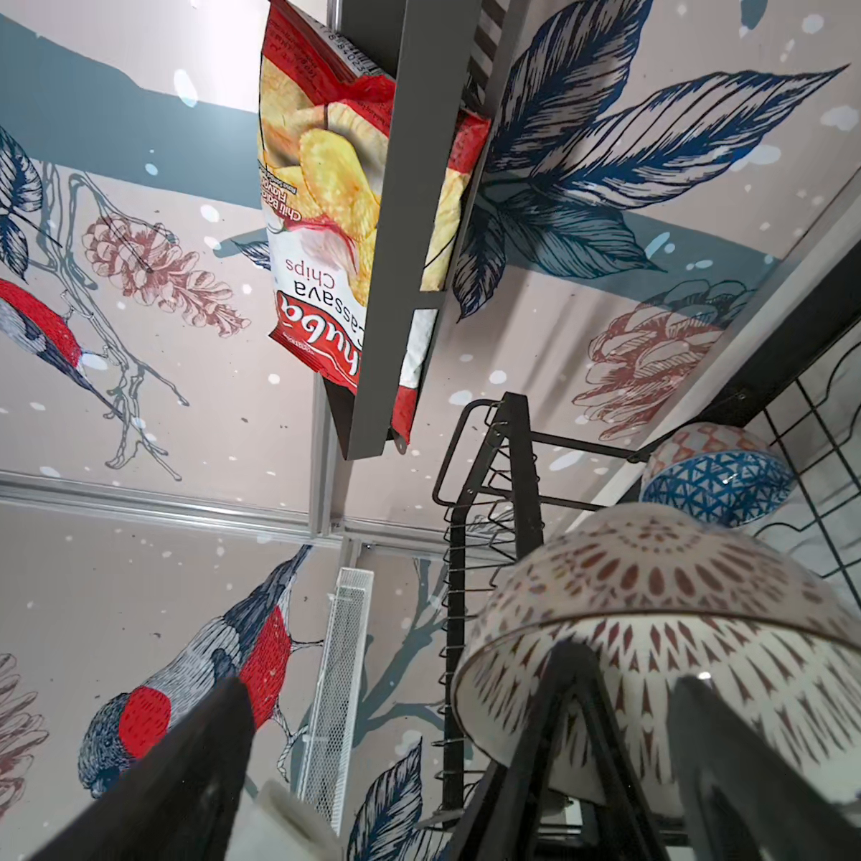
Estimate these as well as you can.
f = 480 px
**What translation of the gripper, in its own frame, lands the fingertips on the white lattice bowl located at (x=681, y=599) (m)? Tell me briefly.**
0.043 metres to the right, 0.016 metres up and 0.009 metres forward.

